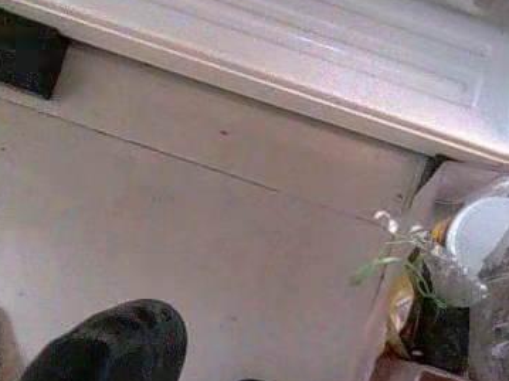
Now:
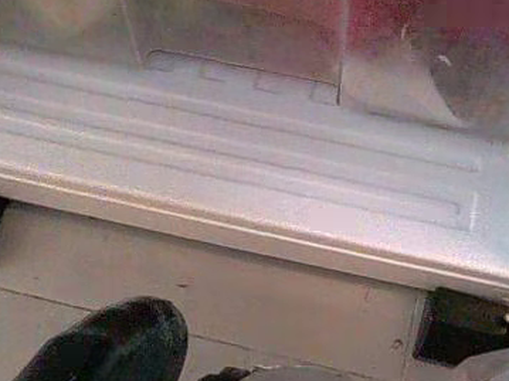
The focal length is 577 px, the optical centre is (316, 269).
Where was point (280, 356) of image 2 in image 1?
[301, 199]
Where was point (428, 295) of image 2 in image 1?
[429, 159]
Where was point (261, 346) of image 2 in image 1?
[286, 189]
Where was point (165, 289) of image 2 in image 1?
[207, 135]
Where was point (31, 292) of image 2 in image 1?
[92, 126]
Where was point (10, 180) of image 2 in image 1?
[75, 22]
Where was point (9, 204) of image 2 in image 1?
[72, 44]
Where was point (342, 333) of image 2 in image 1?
[354, 185]
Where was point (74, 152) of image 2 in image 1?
[138, 3]
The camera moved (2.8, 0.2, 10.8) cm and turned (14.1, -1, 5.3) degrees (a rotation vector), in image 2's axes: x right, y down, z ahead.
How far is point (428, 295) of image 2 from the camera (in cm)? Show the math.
Match in image 1: (429, 159)
Lens distortion: small
With the camera's turn undone = (429, 159) rotated by (-14.1, 1, -5.3) degrees = (433, 292)
Parallax in x = 433 - 428 = 5 px, too small to triangulate
Depth by eye: about 52.0 cm
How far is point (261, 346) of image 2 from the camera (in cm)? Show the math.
Match in image 1: (286, 189)
Lens distortion: small
With the camera's turn undone = (286, 189) rotated by (-14.1, 1, -5.3) degrees = (296, 334)
Parallax in x = 296 - 261 = 35 px
Pixels from centre = 296 - 316 = -20 px
Depth = (focal length * move right - pixels from centre * move ahead) / parallax = (577 * 2.8 - (-20) * 10.8) / 35 = (1615.6 - (-216)) / 35 = 1831.6 / 35 = 52.3 cm
